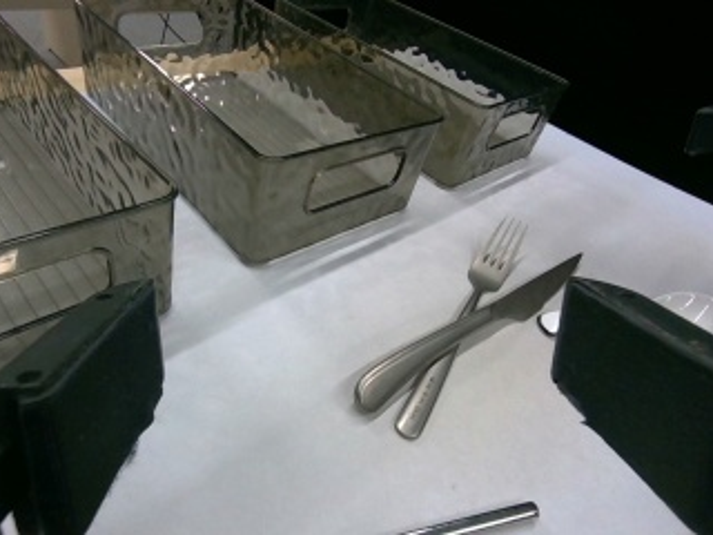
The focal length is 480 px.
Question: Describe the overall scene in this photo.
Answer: A robot gripper's two dark jaws frame a table with a white surface, where several pieces of metal cutlery are lying. Translucent, smoke-tinted bins with a rippled texture stand in a row toward the back. The background at the upper right is very dark.

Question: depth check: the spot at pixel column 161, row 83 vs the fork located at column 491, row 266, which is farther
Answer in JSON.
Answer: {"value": "fork located at column 491, row 266"}

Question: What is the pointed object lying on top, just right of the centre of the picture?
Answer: A table knife

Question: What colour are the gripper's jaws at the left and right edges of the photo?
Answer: The gripper's jaws are black.

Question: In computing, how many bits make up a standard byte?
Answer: A standard byte is made up of eight bits.

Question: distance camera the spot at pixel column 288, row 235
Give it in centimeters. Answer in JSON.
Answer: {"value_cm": 29.1}

